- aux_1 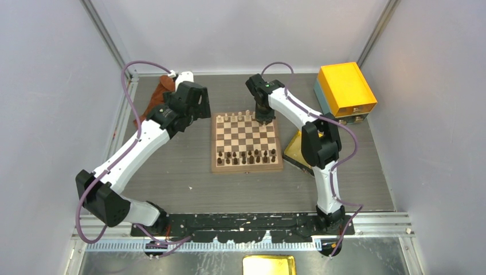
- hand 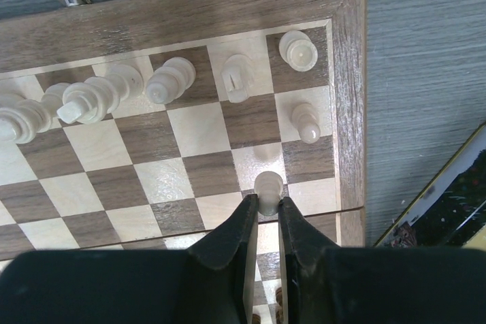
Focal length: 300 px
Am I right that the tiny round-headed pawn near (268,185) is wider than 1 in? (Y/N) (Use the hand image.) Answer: N
